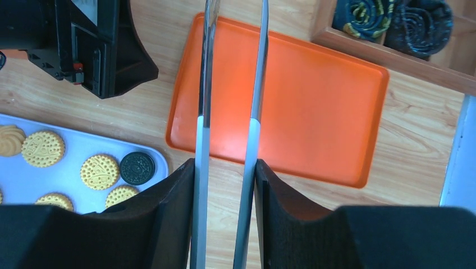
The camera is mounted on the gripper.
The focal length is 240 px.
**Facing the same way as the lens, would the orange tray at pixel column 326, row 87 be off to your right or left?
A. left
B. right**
B.

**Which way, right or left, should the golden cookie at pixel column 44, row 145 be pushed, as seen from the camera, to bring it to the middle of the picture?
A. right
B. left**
A.

